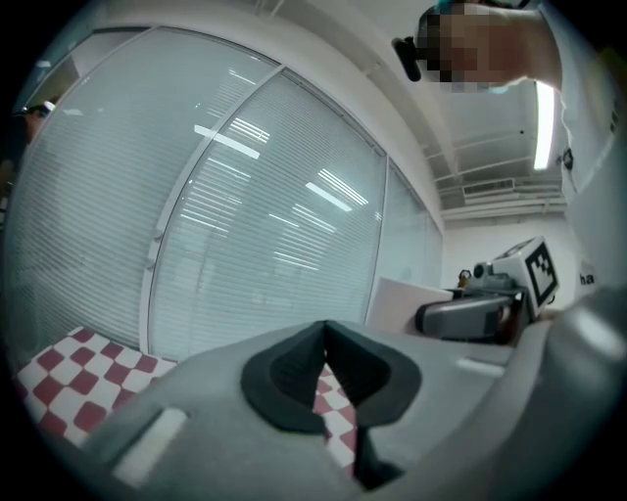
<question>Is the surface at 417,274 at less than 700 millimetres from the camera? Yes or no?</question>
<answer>no</answer>
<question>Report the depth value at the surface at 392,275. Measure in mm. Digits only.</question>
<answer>1156</answer>
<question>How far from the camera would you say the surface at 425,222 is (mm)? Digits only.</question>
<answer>1762</answer>
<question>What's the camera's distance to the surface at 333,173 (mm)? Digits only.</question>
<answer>812</answer>
